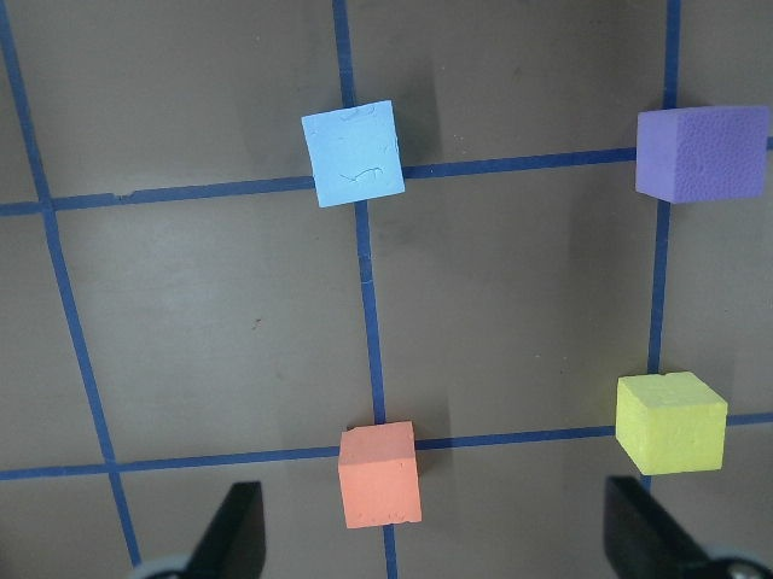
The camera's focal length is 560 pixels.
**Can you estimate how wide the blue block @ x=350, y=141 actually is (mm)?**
56 millimetres.

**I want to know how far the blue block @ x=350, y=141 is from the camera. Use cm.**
36.7 centimetres.

